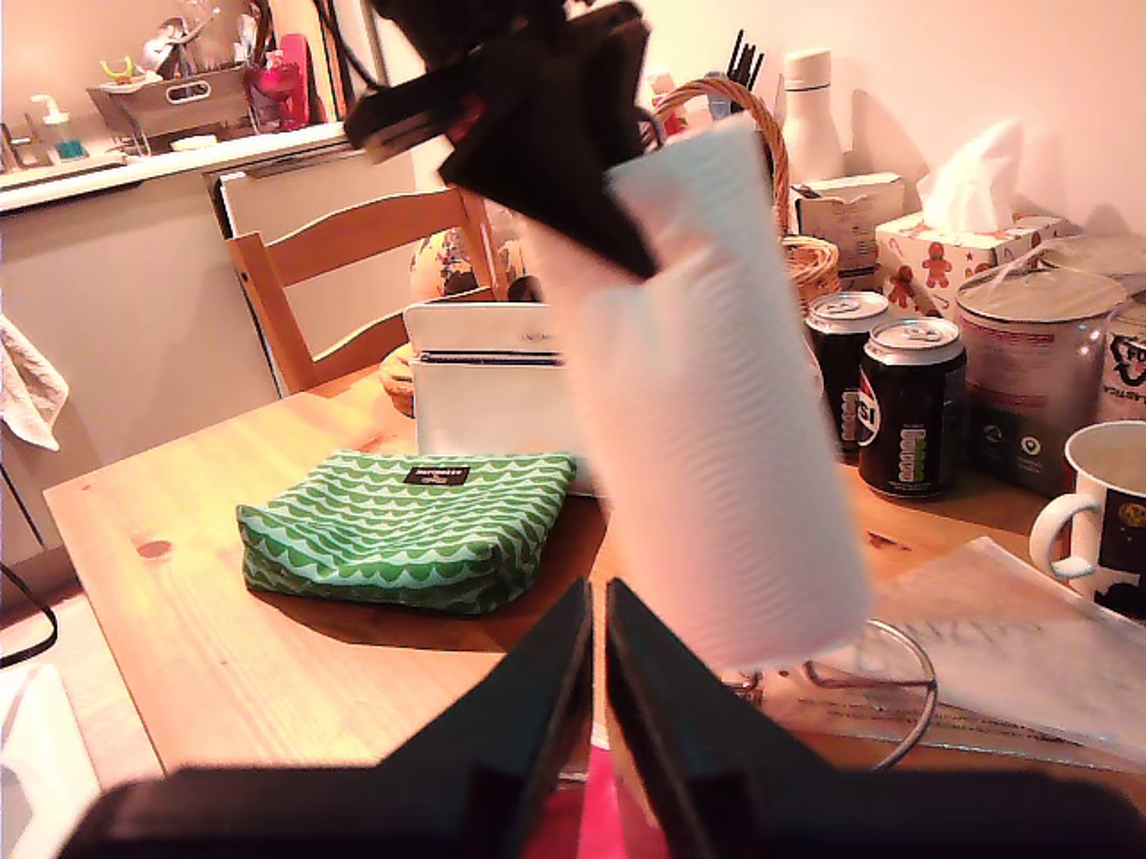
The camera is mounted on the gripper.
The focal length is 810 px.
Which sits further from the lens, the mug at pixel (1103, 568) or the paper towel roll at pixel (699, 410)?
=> The mug
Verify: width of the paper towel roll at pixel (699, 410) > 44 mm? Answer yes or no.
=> Yes
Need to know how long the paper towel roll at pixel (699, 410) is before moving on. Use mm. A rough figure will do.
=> 203 mm
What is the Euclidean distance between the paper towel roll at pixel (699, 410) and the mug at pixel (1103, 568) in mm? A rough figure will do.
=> 285 mm
